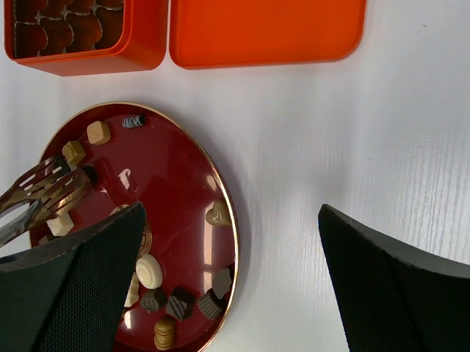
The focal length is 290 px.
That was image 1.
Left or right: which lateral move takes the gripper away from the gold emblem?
Right
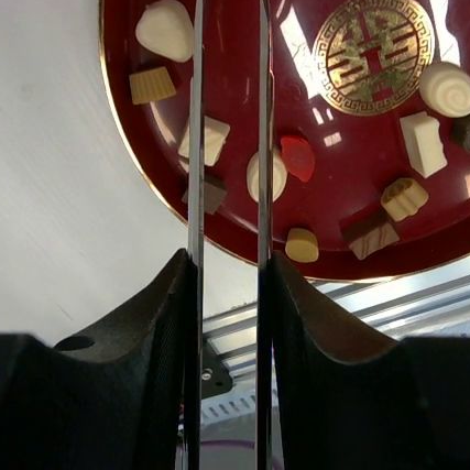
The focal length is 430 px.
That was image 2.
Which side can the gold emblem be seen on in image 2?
Right
